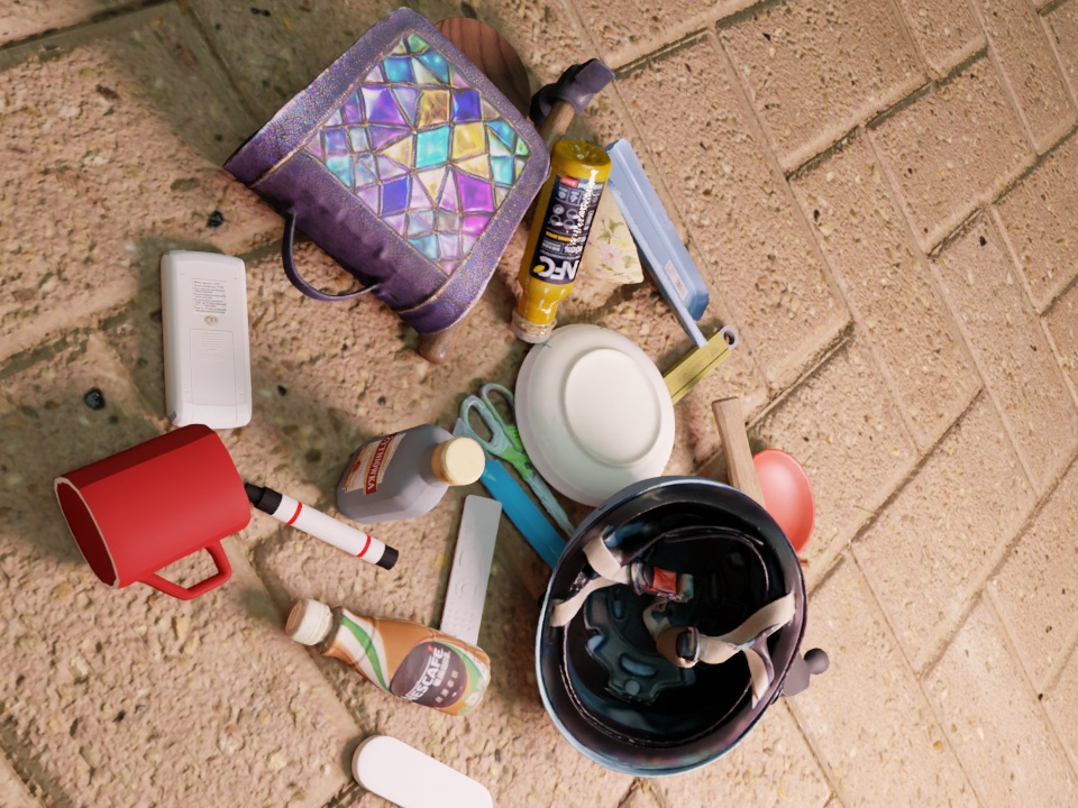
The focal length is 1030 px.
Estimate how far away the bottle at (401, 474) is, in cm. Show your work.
Edge pixels: (336, 495), (484, 451)
True span across the line of sight ≈ 12.0 cm
Span in pixels = sqrt((484 - 336)^2 + (495 - 451)^2) = 154 px
Distance from the camera = focal length * true span / span in pixels = 1030 * 12.0 / 154 = 80.3 cm
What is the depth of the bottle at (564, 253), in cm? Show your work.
Edge pixels: (586, 142), (527, 343)
True span across the line of sight ≈ 18.7 cm
Span in pixels = sqrt((586 - 527)^2 + (343 - 142)^2) = 209 px
Distance from the camera = focal length * true span / span in pixels = 1030 * 18.7 / 209 = 92.2 cm
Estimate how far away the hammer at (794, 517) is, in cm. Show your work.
Edge pixels: (736, 398), (806, 689)
True span across the line of sight ≈ 30.6 cm
Span in pixels = sqrt((806 - 736)^2 + (689 - 398)^2) = 299 px
Distance from the camera = focal length * true span / span in pixels = 1030 * 30.6 / 299 = 105.4 cm
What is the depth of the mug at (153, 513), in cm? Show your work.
Edge pixels: (79, 550), (243, 484)
True span across the line of sight ≈ 12.3 cm
Span in pixels = sqrt((243 - 79)^2 + (550 - 484)^2) = 177 px
Distance from the camera = focal length * true span / span in pixels = 1030 * 12.3 / 177 = 71.6 cm
